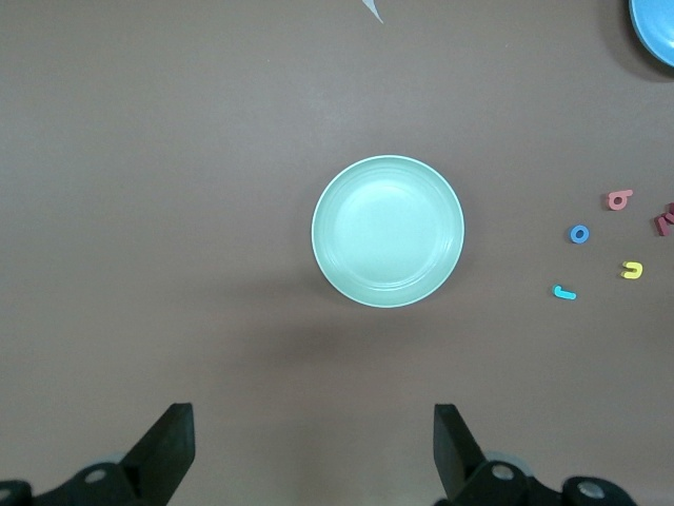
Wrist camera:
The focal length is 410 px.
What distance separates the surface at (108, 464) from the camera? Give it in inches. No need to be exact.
about 4 inches

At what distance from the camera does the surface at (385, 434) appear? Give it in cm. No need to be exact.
about 61 centimetres

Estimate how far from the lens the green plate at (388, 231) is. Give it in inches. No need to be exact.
about 22 inches

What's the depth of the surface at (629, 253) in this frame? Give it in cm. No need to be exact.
about 56 centimetres

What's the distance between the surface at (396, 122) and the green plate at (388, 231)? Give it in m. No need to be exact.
about 0.14 metres

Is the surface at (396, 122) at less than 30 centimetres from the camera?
no

